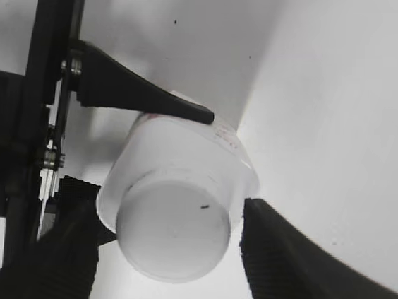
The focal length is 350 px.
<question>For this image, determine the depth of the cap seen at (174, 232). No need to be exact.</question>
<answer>11 cm</answer>
